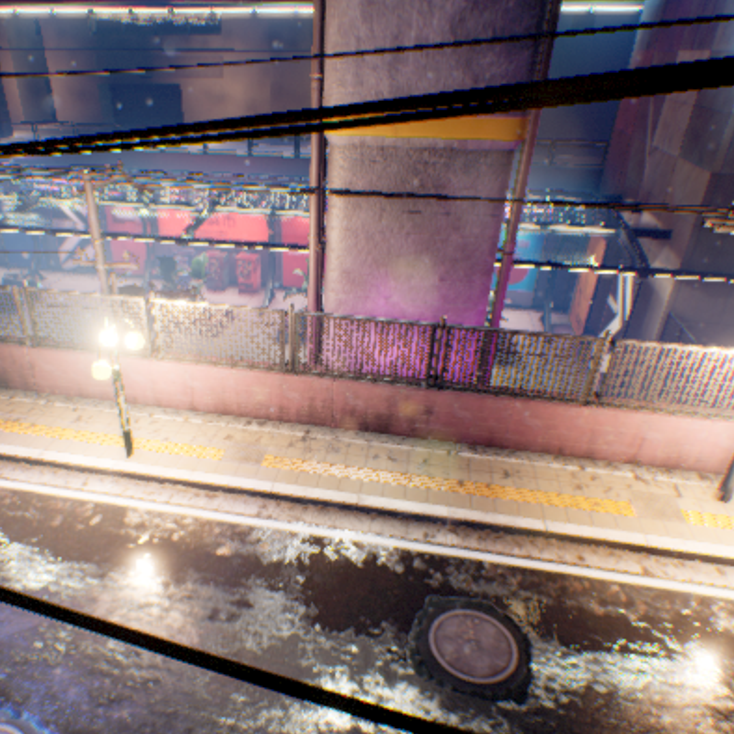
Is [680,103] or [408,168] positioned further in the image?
[680,103]

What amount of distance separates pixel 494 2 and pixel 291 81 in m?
44.1

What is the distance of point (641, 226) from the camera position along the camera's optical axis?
78.5ft

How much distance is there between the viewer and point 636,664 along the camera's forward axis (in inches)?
286

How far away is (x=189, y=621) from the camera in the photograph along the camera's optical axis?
23.4ft

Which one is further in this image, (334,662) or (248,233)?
(248,233)

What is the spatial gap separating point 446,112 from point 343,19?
327 inches

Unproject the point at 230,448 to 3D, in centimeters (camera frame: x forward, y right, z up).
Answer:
(1016, -244, -145)

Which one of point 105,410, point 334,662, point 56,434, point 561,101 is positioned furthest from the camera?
point 105,410

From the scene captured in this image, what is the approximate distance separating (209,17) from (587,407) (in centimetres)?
5037

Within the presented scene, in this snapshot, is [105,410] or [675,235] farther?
[675,235]

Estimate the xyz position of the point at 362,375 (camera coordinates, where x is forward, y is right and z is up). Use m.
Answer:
(10.74, -0.15, -0.19)

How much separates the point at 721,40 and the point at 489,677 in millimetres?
20121

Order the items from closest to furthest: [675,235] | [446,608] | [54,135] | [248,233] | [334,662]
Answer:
[334,662], [446,608], [675,235], [248,233], [54,135]

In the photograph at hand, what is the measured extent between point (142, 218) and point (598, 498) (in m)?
28.9

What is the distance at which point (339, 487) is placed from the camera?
9.44 metres

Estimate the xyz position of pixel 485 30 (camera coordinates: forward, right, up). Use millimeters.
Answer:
(9428, 1654, 4896)

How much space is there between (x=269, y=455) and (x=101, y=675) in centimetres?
443

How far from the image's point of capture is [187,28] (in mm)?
48936

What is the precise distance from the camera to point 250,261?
108ft

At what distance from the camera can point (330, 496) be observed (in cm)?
921

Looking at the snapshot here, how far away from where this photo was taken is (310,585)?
25.7 ft

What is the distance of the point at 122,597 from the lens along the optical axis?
7340 mm
